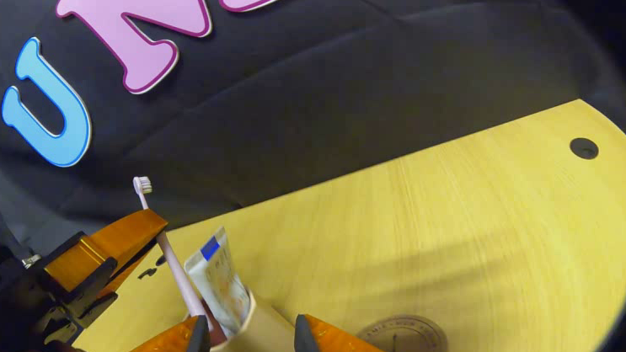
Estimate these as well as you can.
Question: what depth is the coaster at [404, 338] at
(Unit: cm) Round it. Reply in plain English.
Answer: It's about 18 cm away.

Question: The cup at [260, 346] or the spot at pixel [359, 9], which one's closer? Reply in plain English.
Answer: Should be the cup at [260, 346].

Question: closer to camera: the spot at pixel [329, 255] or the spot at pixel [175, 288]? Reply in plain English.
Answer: It's the spot at pixel [329, 255].

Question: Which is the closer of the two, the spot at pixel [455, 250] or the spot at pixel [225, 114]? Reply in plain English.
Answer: The nearer one is the spot at pixel [455, 250].

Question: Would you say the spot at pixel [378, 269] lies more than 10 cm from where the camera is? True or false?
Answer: true

